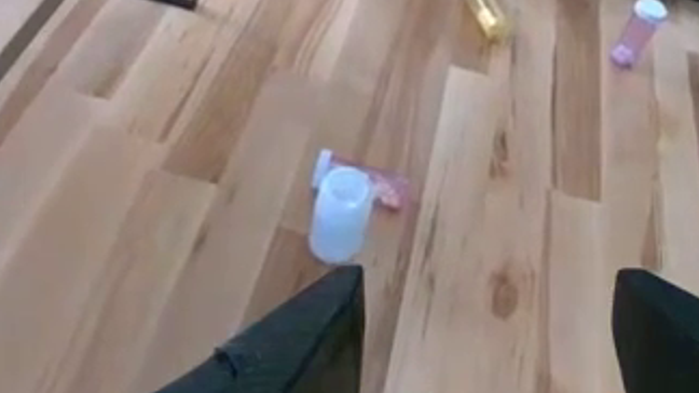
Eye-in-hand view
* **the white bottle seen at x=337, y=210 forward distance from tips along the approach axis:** 27.3 cm
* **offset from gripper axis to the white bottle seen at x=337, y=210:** Left: 6.8 cm / down: 9.7 cm
